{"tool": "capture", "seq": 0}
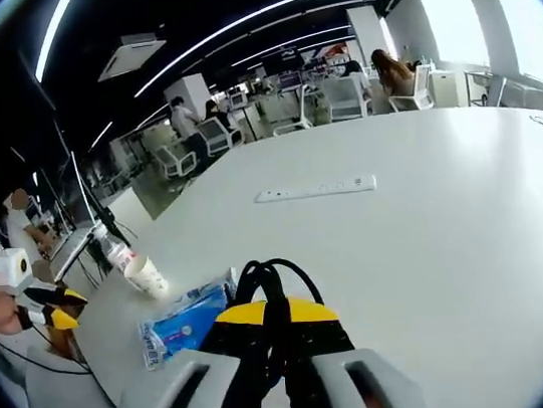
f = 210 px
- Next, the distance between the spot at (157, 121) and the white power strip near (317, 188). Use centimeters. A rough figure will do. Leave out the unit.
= 532
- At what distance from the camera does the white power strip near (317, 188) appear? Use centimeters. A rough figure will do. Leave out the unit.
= 49
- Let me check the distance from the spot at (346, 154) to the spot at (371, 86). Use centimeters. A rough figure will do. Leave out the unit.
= 210
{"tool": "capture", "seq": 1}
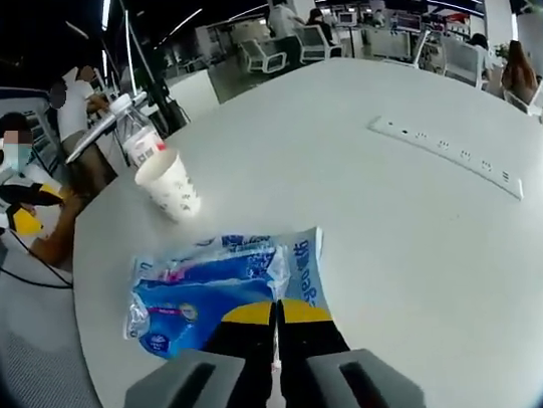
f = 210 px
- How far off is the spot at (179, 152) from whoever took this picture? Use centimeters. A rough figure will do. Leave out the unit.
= 42
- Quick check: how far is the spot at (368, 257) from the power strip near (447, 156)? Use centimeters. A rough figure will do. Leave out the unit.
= 21
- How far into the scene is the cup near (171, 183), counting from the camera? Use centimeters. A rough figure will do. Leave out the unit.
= 22
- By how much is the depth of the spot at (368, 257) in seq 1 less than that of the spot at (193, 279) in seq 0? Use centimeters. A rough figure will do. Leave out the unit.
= 20
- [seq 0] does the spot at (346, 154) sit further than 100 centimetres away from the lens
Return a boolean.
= false
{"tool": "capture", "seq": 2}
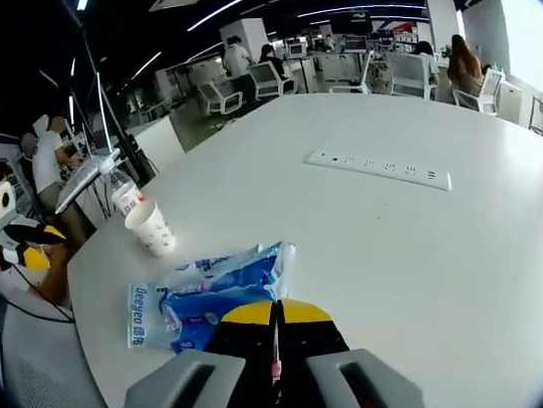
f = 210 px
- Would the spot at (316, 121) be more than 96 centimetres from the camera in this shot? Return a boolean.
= false
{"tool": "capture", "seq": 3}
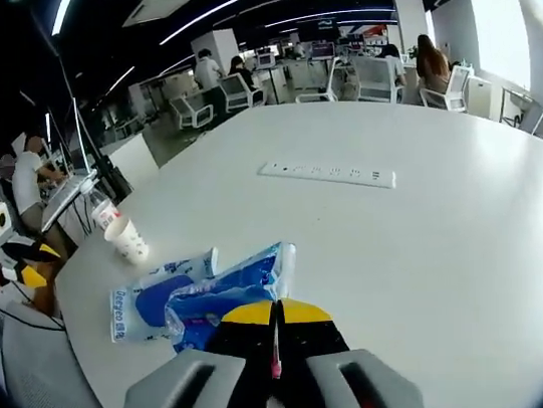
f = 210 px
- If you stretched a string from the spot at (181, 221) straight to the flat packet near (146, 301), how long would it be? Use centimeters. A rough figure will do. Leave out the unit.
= 19
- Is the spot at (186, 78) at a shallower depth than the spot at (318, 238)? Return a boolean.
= false
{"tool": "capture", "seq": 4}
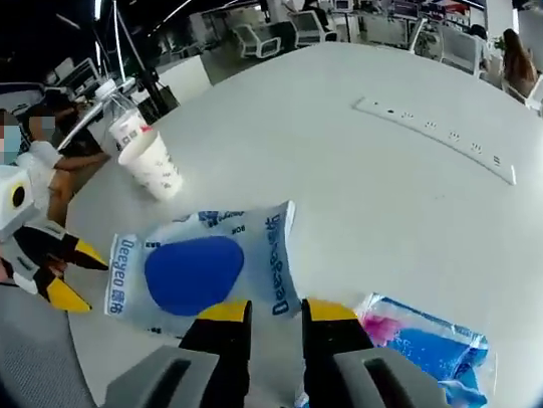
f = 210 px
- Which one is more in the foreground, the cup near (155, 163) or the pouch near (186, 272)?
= pouch
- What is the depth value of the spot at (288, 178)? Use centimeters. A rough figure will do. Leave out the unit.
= 23
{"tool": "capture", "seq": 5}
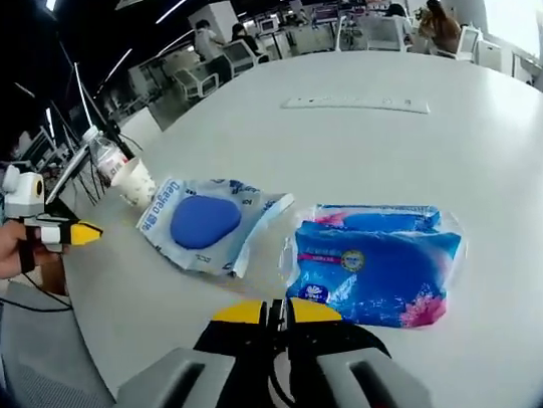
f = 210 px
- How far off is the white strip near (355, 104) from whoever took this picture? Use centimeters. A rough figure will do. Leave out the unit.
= 34
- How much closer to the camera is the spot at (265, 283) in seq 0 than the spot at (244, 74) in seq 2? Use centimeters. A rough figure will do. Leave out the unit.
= 265
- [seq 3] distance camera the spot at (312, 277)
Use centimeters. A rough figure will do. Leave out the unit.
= 25
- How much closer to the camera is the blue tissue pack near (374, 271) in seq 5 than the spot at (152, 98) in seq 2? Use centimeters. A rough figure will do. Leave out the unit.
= 396
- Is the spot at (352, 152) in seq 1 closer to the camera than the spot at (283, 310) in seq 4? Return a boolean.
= false
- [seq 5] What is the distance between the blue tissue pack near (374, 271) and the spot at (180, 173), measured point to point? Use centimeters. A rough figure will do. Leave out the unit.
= 35
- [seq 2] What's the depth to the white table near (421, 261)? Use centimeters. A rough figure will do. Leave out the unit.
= 20
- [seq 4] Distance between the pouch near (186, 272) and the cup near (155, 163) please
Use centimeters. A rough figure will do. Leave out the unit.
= 13
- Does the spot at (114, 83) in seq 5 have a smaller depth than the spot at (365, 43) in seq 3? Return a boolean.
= true
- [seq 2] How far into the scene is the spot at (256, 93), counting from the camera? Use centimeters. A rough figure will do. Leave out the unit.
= 275
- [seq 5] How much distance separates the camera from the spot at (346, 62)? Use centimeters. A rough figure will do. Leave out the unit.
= 56
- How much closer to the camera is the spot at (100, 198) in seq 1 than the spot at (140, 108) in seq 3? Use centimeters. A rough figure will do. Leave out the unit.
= 362
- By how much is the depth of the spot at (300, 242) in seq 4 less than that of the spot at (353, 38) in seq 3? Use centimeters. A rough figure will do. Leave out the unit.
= 375
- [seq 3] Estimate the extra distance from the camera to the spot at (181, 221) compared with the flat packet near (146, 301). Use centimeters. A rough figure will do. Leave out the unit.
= 15
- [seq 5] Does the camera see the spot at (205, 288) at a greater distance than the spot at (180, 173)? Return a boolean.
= false
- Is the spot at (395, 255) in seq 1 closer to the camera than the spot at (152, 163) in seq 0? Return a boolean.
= true
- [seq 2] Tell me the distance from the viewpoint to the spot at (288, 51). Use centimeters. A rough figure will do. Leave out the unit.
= 285
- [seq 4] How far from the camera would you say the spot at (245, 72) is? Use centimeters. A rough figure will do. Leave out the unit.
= 58
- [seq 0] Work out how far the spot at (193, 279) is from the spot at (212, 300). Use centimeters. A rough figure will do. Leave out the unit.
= 13
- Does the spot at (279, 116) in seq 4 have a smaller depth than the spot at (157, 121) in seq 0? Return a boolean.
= true
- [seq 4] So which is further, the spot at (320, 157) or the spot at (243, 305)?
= spot at (320, 157)
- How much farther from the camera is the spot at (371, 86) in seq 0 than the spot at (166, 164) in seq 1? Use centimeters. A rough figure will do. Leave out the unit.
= 176
